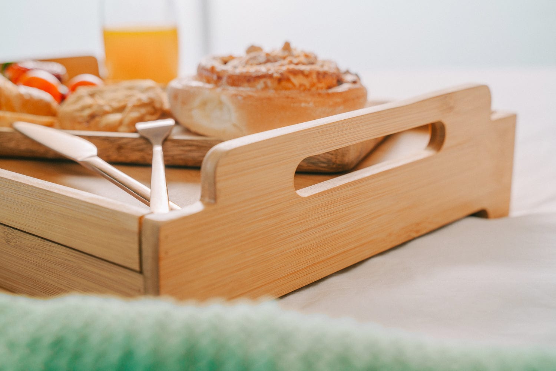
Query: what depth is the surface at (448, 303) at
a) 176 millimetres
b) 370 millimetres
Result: b)
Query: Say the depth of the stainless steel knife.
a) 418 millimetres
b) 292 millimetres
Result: a)
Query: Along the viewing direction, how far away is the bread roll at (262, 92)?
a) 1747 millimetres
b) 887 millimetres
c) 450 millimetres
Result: c)
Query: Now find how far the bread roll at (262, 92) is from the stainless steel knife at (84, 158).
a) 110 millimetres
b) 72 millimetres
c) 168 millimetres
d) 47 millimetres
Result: a)
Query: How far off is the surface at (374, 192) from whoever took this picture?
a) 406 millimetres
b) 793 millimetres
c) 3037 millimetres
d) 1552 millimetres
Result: a)
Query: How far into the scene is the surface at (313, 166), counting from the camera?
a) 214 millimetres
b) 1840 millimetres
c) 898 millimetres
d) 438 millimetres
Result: d)
